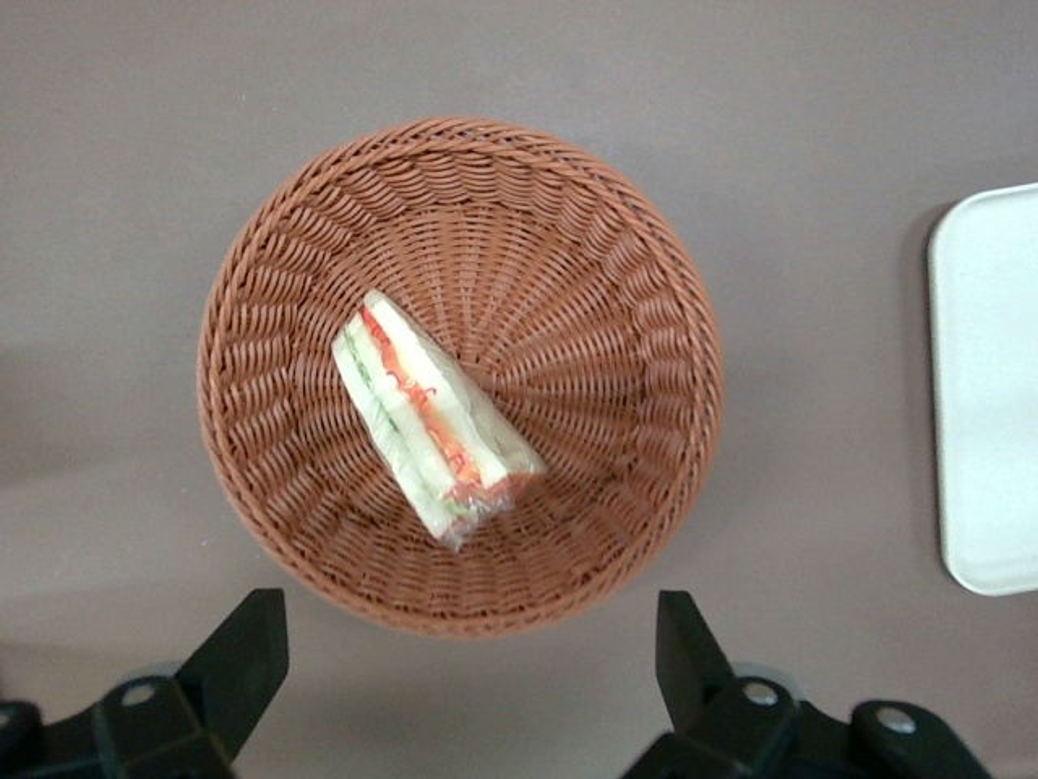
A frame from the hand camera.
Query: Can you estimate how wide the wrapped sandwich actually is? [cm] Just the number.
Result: 5.7
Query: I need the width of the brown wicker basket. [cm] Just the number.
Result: 28.6
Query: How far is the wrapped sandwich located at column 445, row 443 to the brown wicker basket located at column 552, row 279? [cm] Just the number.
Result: 13.7
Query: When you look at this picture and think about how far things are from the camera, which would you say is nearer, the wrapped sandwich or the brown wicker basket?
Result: wrapped sandwich
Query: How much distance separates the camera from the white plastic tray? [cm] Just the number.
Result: 38.8
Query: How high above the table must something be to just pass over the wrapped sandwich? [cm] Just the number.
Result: 13.0
